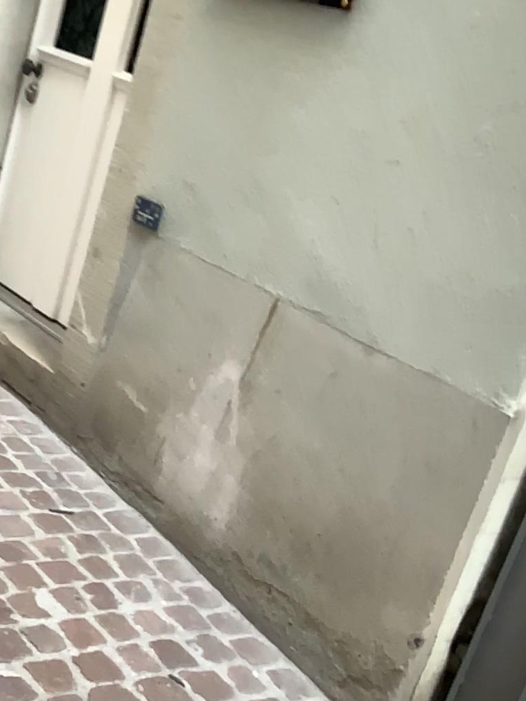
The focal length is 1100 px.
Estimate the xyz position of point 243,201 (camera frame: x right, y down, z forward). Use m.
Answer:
(-0.05, -0.37, 2.73)

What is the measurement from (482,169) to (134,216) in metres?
1.10

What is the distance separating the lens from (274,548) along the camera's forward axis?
8.45 ft

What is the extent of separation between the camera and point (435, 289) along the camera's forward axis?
91.0 inches

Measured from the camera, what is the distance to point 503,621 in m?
2.28

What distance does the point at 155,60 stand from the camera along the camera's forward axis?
2929mm

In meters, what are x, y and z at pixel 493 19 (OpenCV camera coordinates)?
(0.45, -0.65, 2.24)

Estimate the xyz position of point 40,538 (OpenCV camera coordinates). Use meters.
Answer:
(-0.54, 0.46, 2.64)

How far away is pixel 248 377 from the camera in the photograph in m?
2.69

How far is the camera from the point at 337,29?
2.56 m

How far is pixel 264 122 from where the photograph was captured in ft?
8.85

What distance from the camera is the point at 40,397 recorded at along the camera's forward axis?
10.9 ft

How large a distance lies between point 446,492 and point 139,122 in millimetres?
1327

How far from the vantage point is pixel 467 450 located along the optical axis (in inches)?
87.7
